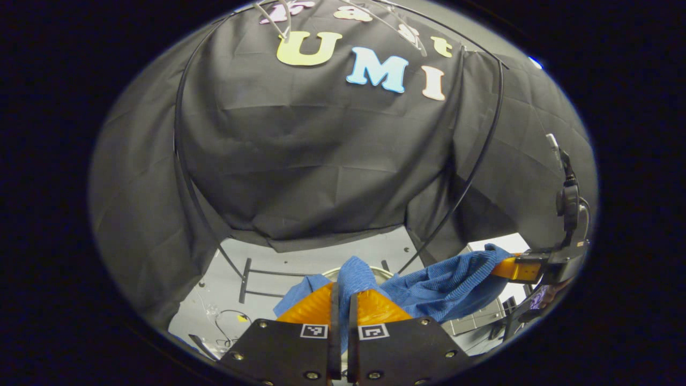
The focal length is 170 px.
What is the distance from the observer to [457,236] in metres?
1.106

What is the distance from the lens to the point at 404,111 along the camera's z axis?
702mm

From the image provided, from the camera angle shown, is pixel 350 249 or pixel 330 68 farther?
pixel 350 249

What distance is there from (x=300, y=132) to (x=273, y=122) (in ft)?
0.445

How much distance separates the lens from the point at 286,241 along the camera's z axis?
1.043 meters

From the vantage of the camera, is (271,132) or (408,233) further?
(408,233)

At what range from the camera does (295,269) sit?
893 millimetres

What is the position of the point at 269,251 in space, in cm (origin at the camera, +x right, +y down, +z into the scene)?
(-46.5, 40.5, 98.3)

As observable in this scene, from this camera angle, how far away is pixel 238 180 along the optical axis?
30.95 inches

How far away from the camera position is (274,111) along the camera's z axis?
0.608 m

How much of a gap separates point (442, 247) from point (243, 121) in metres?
1.597

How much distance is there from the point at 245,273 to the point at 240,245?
0.265 meters

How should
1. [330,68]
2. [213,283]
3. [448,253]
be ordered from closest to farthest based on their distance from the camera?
[330,68]
[213,283]
[448,253]

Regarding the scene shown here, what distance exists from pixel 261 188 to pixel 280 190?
0.101 metres

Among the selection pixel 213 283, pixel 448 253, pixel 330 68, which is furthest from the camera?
pixel 448 253

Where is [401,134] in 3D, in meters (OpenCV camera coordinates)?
(0.303, -0.355, 0.783)

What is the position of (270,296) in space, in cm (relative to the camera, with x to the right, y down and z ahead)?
(-38.7, 61.5, 71.6)

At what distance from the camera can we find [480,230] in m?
0.923

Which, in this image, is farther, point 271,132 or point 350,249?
point 350,249

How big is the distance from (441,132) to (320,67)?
0.726 meters

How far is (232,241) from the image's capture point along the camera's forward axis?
0.997m

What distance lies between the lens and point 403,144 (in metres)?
0.825

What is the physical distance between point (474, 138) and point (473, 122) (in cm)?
10.8
